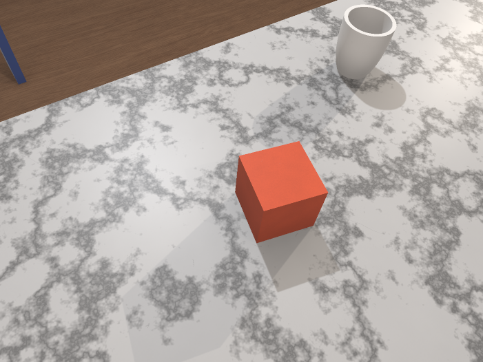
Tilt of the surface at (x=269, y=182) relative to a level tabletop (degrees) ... 0
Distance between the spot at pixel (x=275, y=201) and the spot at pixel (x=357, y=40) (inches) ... 7.7
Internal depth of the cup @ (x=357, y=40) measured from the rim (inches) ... 2.1
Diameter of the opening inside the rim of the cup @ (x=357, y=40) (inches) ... 1.7
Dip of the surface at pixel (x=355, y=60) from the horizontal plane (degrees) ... 83
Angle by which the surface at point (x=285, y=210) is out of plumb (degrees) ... 0
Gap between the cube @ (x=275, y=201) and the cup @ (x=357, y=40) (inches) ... 5.4
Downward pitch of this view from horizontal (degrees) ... 55
